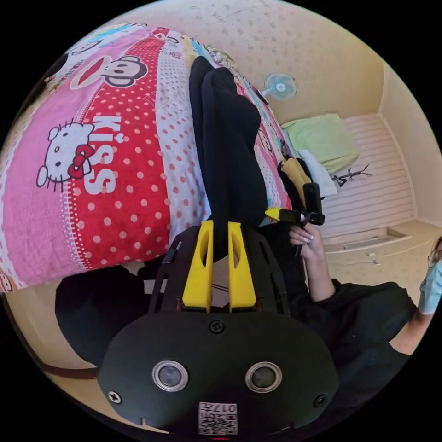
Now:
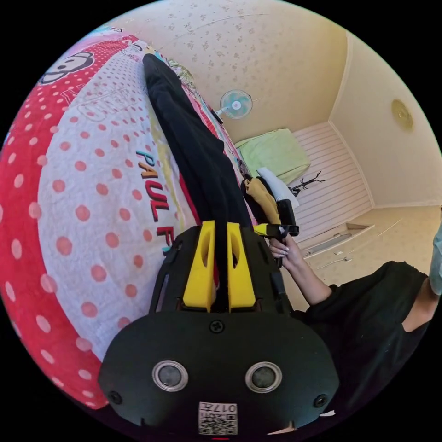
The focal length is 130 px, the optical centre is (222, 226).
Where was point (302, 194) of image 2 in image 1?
[348, 185]
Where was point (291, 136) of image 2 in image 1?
[340, 122]
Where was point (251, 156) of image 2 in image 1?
[298, 137]
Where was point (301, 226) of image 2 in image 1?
[342, 220]
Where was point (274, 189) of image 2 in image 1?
[313, 173]
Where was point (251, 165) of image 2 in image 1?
[296, 147]
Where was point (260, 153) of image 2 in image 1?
[307, 136]
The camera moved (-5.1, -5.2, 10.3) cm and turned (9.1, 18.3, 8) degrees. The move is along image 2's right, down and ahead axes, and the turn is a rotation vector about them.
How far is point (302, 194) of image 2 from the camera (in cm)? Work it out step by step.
Match in image 1: (348, 185)
Lens distortion: too large to triangulate
Depth ≈ 231.0 cm
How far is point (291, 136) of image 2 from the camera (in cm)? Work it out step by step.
Match in image 1: (340, 122)
Lens distortion: too large to triangulate
Depth ≈ 195.7 cm
